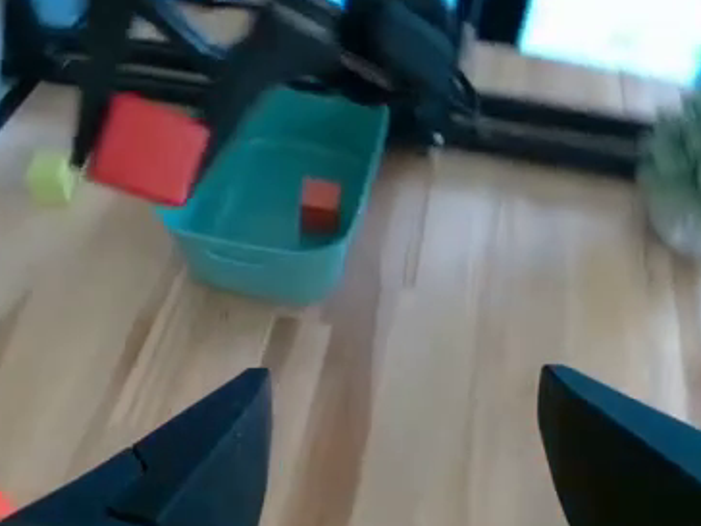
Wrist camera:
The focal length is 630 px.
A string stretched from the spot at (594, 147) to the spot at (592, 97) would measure 3.8 in.
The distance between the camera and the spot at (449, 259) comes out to 20.7 in.
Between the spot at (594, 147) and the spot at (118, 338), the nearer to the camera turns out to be the spot at (118, 338).
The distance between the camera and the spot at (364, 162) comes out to 22.7 in.
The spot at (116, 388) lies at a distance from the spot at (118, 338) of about 1.6 in.
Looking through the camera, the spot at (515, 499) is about 15.8 in away.
